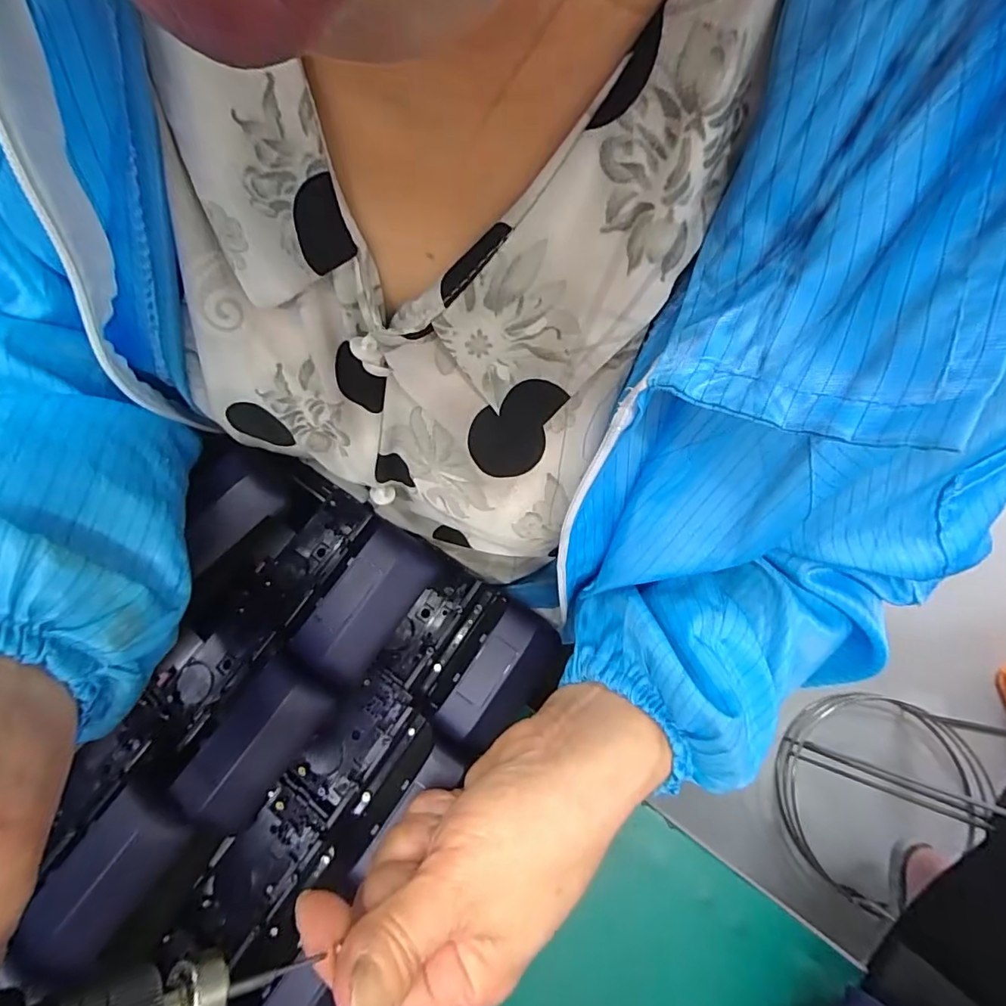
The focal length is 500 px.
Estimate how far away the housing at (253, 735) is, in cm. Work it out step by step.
Opposite edges: (305, 675), (193, 821)
Physical size ≈ 8.9 cm
Size in the image = √((305 - 193)² + (821 - 675)²) = 184 px
Distance = focal length · physical size / size in the image = 500 · 8.9 / 184 = 24.2 cm
